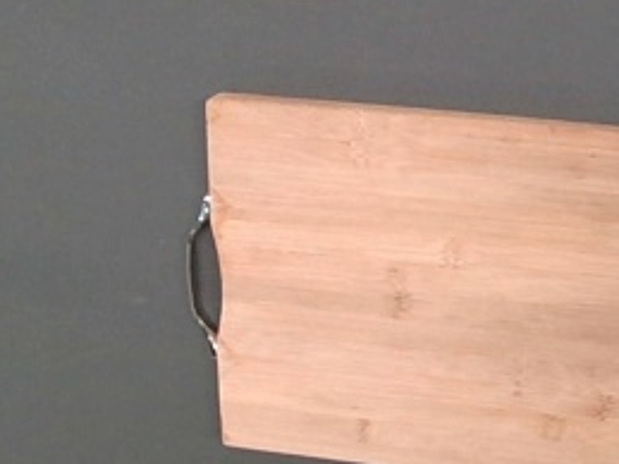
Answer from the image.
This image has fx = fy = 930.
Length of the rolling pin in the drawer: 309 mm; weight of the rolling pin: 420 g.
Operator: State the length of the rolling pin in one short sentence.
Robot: The rolling pin is 309 mm long.
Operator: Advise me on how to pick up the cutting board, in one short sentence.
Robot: Grip it firmly by the handle on its left edge and support its weight as you lift.
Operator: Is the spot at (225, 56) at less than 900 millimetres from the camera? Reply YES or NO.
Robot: YES
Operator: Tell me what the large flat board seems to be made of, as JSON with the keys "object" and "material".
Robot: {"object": "board", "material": "wood, possibly bamboo"}
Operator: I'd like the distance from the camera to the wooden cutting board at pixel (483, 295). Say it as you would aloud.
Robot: five hundred fifty-three millimetres
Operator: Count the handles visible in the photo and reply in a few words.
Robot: One handle
